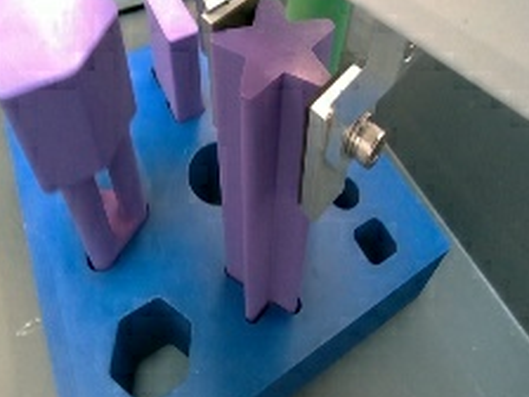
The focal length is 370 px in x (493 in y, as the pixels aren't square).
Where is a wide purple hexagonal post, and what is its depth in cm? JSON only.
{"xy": [60, 76], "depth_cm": 13.0}
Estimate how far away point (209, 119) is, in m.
0.27
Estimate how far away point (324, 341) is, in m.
0.20
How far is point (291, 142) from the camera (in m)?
0.13
